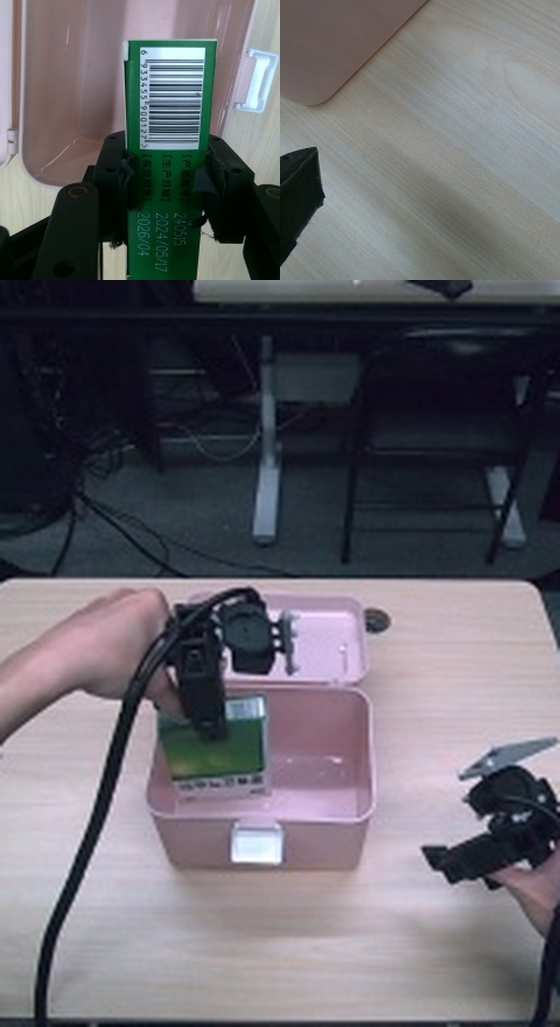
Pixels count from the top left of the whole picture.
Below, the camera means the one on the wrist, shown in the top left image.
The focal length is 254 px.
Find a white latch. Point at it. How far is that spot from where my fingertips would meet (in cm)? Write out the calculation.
Where the fingertips would meet: at (163, 154), depth ≈ 11.2 cm
White latch: at (256, 78), depth ≈ 18.8 cm
Ahead = object depth - fingertip depth = 18.8 - 11.2 = 7.6 cm
Right of the fingertips ≈ 7.7 cm
Down from the fingertips ≈ -5.2 cm
Distance = sqrt(ahead^2 + right^2 + down^2) = sqrt(7.6^2 + 7.7^2 + (-5.2)^2) = 12.0 cm
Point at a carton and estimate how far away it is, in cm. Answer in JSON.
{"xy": [167, 111], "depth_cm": 8.8}
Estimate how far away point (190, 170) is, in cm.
9.4
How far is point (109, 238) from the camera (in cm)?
8.2
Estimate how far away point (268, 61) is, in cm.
19.0
